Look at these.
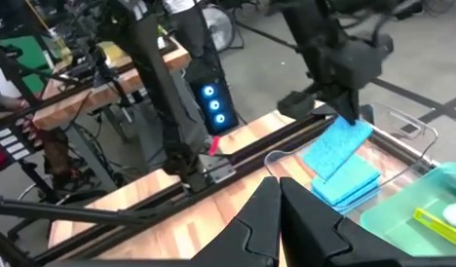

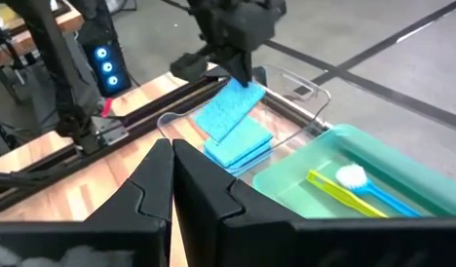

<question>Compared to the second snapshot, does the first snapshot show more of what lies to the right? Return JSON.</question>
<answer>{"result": "no"}</answer>
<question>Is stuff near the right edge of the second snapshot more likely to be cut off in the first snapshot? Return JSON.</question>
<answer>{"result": "yes"}</answer>
